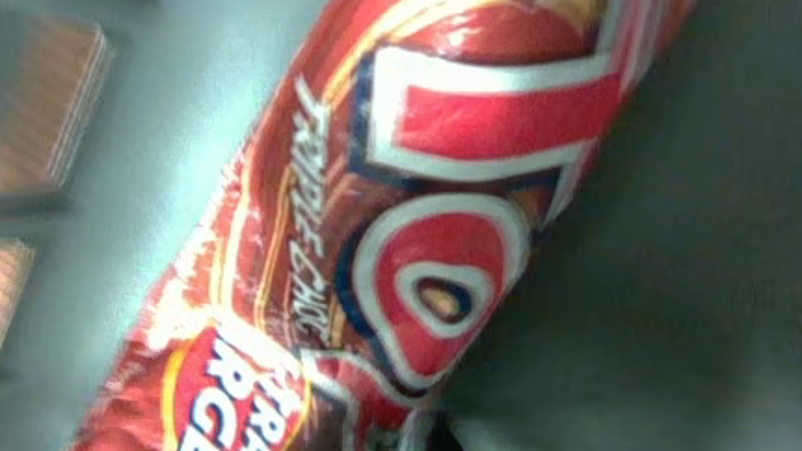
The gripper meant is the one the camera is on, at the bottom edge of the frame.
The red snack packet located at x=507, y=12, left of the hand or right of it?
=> Right.
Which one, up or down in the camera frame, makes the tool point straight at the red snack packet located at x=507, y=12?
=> Up.
